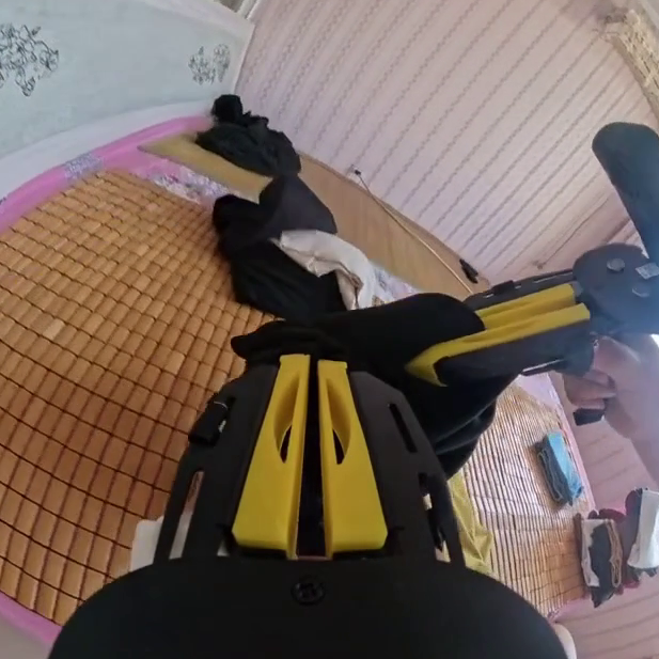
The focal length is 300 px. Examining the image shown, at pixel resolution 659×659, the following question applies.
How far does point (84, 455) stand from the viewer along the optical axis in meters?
0.27

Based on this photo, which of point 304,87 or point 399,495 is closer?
point 399,495

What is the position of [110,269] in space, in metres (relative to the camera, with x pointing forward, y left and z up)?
(0.454, 0.393, 0.116)

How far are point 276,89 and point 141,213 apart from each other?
4.178ft

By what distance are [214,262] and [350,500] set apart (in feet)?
2.06

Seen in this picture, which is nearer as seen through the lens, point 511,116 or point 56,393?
point 56,393

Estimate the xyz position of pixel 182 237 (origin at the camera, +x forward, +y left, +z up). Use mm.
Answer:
(604, 323, 207)

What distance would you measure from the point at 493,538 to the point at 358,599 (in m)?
0.74

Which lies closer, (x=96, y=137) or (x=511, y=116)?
(x=96, y=137)

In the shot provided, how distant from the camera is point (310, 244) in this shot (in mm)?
665

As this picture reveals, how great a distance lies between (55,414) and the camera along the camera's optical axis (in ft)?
0.90

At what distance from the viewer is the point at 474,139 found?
4.839 feet

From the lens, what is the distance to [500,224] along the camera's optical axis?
183.7cm

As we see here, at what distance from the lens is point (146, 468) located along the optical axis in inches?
12.04

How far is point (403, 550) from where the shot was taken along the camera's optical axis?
5.3cm

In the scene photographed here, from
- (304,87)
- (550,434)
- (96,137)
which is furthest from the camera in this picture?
(304,87)

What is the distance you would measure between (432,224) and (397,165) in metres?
0.47

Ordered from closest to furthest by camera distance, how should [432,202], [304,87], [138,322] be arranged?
1. [138,322]
2. [304,87]
3. [432,202]

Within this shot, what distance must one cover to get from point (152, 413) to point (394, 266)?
100.4cm

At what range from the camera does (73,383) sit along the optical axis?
0.31 metres

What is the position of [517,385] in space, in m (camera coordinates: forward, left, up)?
(1.131, -0.808, -0.223)

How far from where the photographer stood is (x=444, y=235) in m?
1.94

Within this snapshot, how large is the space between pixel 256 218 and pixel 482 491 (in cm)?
82.5
